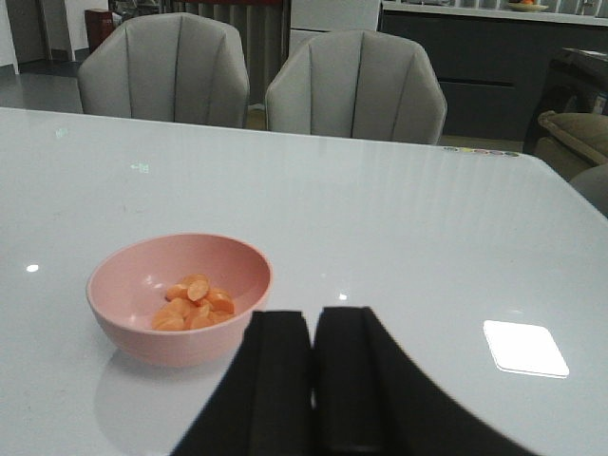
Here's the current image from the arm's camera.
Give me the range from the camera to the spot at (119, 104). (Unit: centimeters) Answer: It's 136.1cm away.
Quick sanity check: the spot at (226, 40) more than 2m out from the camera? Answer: no
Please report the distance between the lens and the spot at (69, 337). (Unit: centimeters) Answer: About 37.5cm.
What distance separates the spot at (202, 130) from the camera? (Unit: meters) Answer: The spot at (202, 130) sits about 0.899m away.
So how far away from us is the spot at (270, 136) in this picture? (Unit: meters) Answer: Around 0.896m.
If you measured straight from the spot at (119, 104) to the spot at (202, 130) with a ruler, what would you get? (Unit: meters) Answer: It's about 0.595m.
